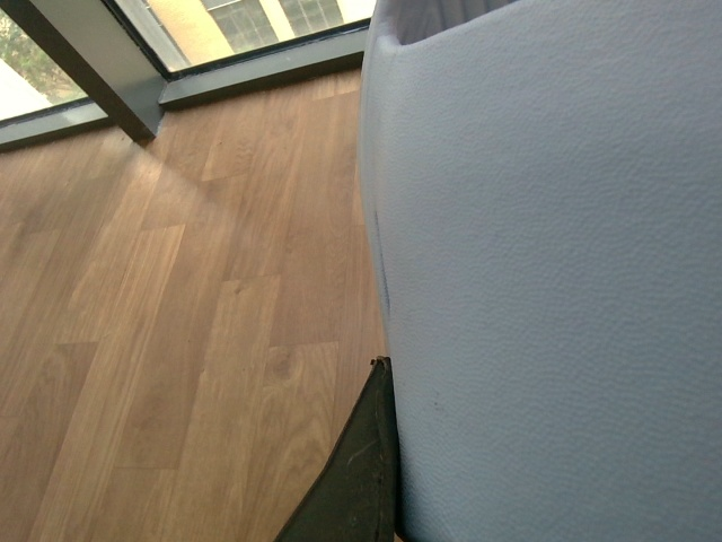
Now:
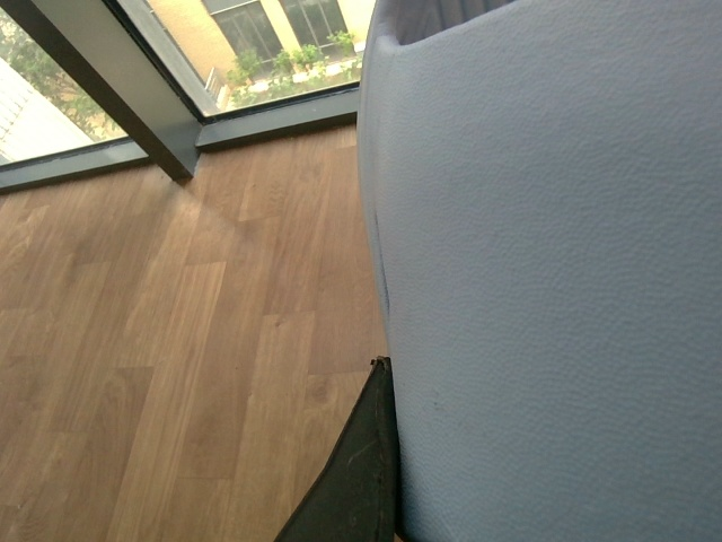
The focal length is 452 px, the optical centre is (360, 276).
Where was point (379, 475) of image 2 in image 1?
on the gripper
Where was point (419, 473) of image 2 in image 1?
on the gripper
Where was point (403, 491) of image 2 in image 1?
on the gripper
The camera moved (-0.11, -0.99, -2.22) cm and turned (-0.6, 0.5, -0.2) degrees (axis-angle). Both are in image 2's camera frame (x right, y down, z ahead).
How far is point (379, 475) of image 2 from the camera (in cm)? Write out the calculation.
Match in image 1: it moves with the camera, so can't triangulate
Depth by eye: about 6.5 cm
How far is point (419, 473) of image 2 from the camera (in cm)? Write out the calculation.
Match in image 1: it moves with the camera, so can't triangulate
Depth by eye: about 7.0 cm
